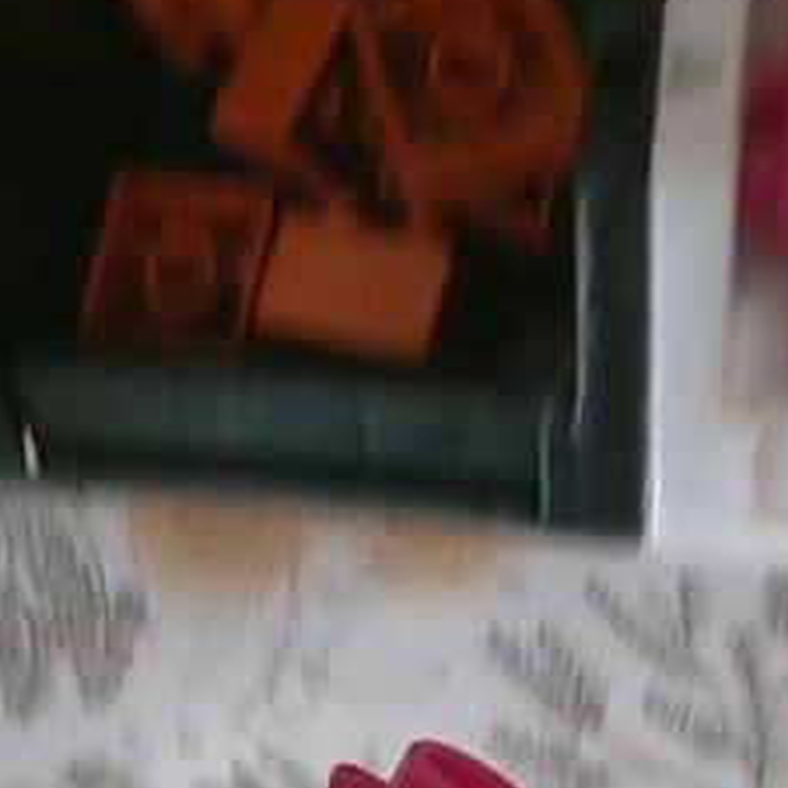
width of the orange-brown brick located at 351,288, in inches? 1.2
how far is it the black tray located at 15,85 to the orange-brown brick located at 351,288
(Unit: inches) 2.6
